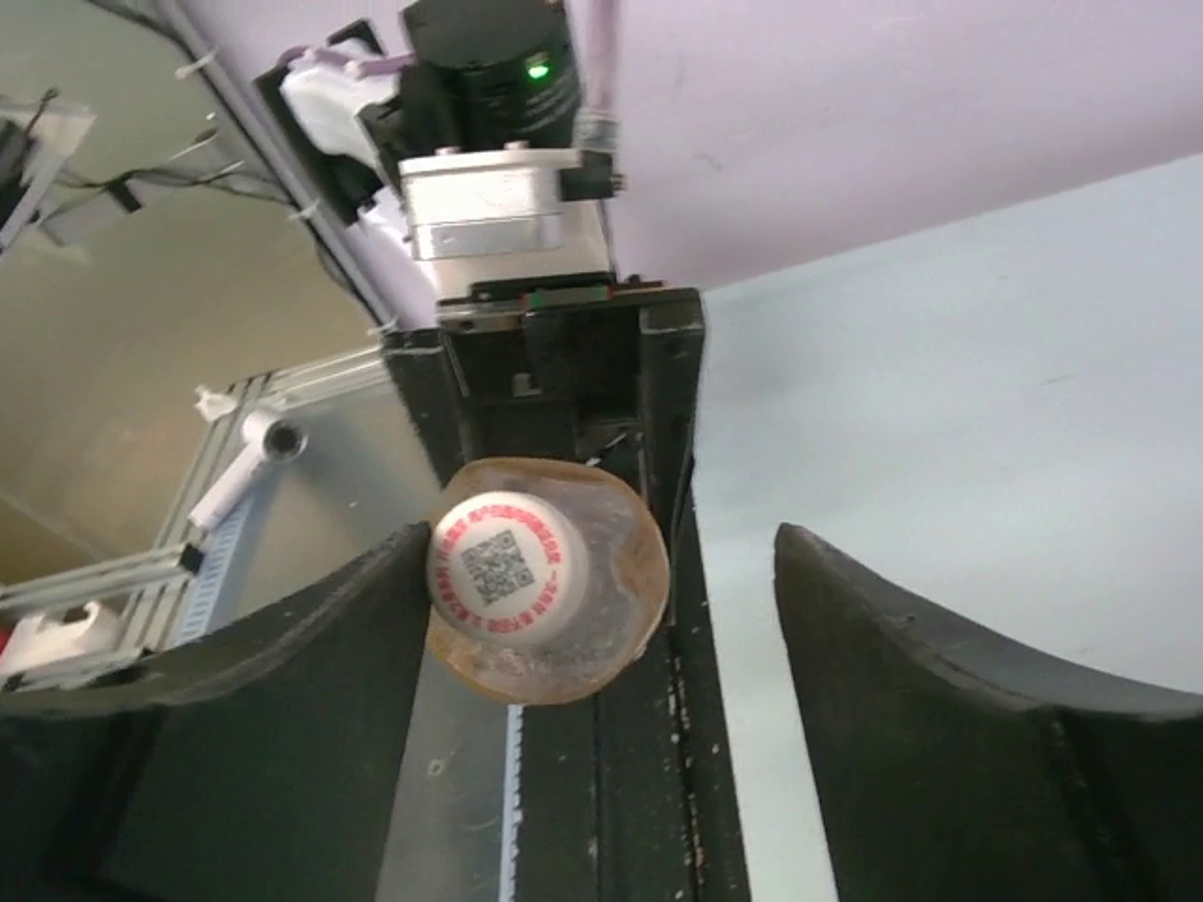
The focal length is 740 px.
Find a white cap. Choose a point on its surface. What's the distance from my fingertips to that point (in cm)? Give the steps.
Where the fingertips would meet: pixel (603, 539), depth ≈ 14.9 cm
White cap: pixel (508, 562), depth ≈ 14.4 cm
Ahead = object depth - fingertip depth = 14.4 - 14.9 = -0.5 cm
Right of the fingertips ≈ -1.9 cm
Down from the fingertips ≈ 0.4 cm
Total distance = √(ahead² + right² + down²) = √((-0.5)² + (-1.9)² + 0.4²) = 2.0 cm
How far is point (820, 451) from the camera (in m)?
0.630
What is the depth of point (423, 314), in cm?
88.2
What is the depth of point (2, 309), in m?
0.978
